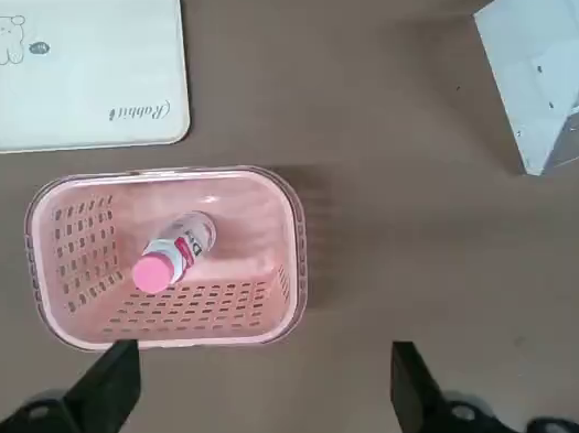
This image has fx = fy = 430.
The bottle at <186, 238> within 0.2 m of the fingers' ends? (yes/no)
no
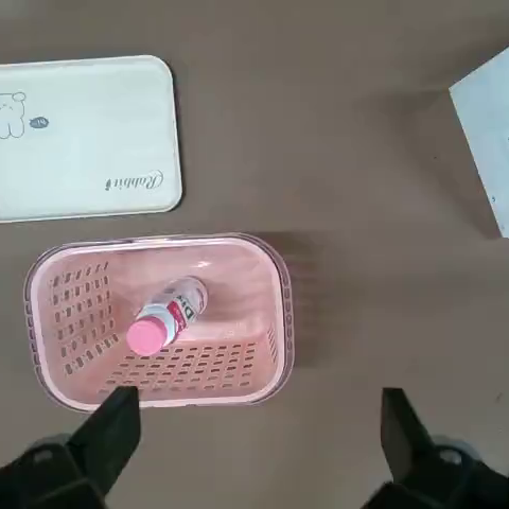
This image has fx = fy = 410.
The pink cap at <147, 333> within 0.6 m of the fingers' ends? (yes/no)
yes
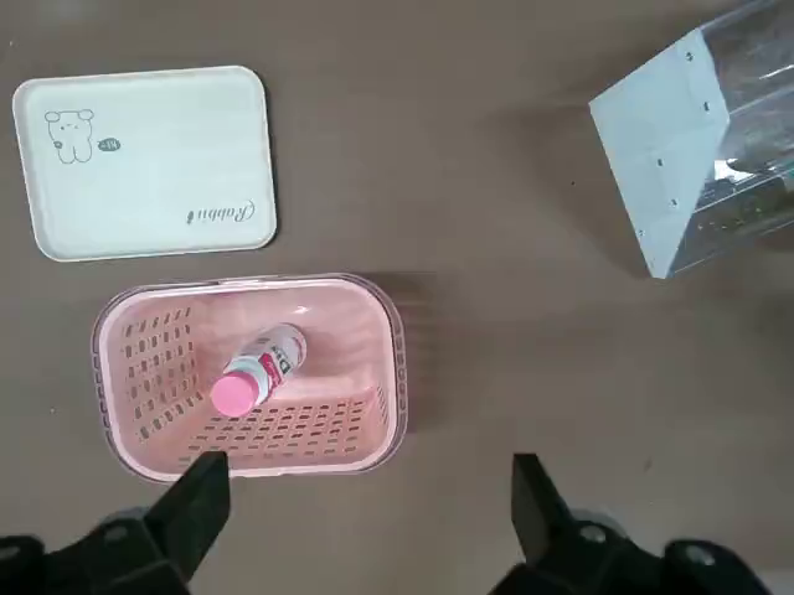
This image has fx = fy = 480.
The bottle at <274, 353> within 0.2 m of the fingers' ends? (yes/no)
no
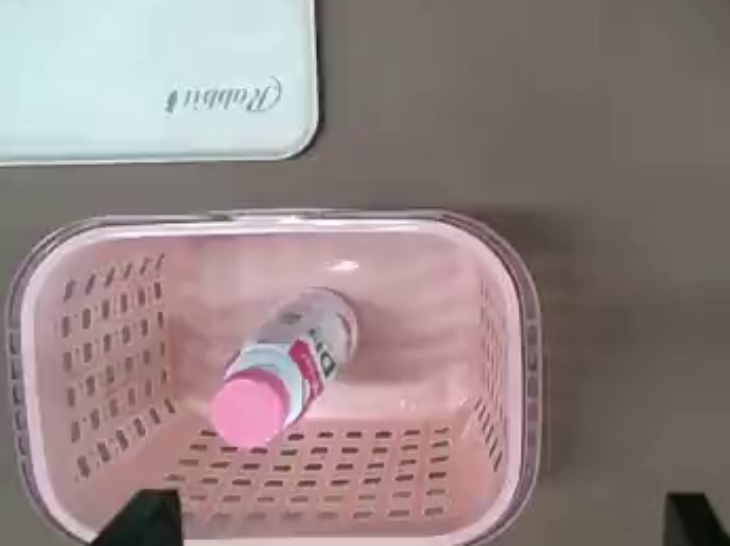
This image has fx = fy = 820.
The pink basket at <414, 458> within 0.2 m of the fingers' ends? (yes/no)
no
